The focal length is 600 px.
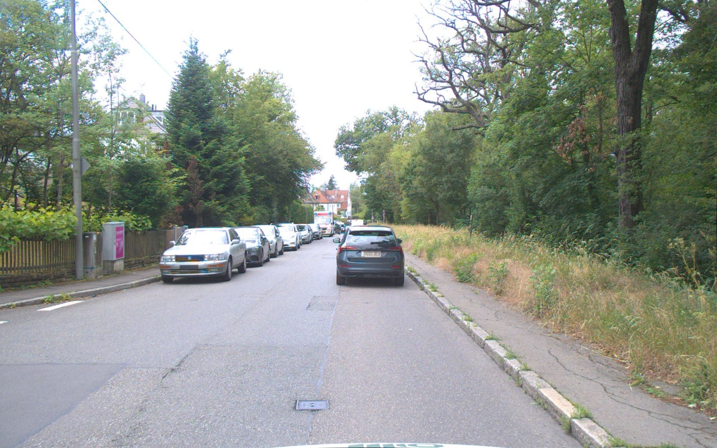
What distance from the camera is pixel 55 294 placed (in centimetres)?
1197

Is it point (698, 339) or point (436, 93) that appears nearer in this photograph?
point (698, 339)

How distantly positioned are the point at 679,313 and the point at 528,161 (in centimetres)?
1657

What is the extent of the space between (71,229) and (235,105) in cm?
3024

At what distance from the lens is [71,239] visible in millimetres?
14593

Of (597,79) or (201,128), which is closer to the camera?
(597,79)

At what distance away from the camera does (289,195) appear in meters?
54.0

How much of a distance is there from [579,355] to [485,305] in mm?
4100

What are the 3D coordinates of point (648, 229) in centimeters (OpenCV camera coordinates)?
(863, 25, 1830)

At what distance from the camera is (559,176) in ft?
78.9

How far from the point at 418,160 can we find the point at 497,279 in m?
30.3

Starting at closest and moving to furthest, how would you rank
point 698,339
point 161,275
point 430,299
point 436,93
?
point 698,339 < point 430,299 < point 161,275 < point 436,93

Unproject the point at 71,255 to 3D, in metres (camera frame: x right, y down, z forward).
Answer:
(-7.15, 0.83, 14.72)

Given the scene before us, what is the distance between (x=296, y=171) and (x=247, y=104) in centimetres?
676

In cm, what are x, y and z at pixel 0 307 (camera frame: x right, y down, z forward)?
(-637, 146, 1056)

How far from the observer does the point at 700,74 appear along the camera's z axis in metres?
11.1

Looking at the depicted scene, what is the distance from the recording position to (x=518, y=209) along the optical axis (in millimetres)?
28373

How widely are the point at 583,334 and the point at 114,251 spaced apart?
13045 mm

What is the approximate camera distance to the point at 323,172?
52881mm

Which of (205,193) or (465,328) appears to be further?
(205,193)

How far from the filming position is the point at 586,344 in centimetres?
742

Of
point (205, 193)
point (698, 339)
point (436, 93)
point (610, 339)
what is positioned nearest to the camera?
point (698, 339)

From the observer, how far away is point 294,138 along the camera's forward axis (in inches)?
1970
